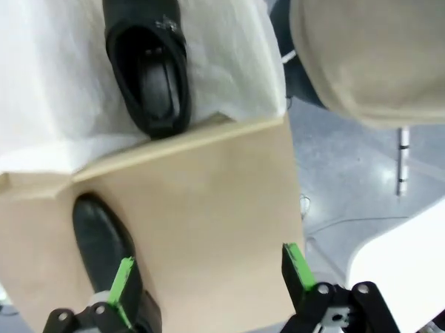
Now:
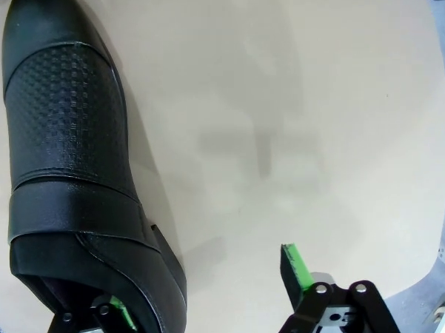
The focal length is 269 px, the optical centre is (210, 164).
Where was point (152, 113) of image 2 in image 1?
[145, 252]
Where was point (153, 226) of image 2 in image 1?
[146, 292]
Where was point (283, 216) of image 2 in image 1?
[203, 289]
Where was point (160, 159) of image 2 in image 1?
[149, 268]
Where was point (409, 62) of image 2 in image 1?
[272, 223]
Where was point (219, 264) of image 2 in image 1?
[176, 307]
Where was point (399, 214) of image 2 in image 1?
[268, 287]
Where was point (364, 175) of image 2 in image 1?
[243, 273]
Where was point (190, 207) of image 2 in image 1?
[162, 285]
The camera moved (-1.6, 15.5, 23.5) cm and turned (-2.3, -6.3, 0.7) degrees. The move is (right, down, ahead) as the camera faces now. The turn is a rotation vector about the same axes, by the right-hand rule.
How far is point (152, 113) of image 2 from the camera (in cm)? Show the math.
In image 1: (145, 252)
Lens distortion: too large to triangulate
Depth ≈ 17.3 cm
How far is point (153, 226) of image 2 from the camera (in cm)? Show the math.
In image 1: (146, 292)
Lens distortion: too large to triangulate
Depth ≈ 19.4 cm
